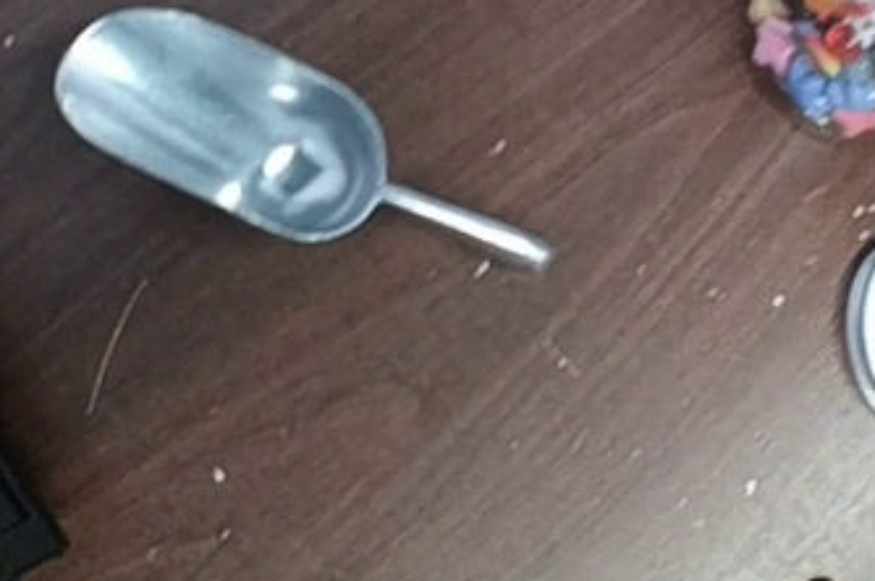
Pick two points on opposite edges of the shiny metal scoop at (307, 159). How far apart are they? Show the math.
Real span ≈ 17.6 cm
Edge pixels: (73, 43), (514, 263)
Span in the image = √((514 - 73)² + (263 - 43)²) = 493 px
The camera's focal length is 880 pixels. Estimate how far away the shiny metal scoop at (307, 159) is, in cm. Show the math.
Distance = focal length · real span / span in the image = 880 · 17.6 / 493 = 31.4 cm
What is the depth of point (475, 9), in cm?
35.3
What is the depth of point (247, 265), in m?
0.322
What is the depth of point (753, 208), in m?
0.329
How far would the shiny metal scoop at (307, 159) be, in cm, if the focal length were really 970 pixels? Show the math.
Distance = focal length · real span / span in the image = 970 · 17.6 / 493 = 34.6 cm
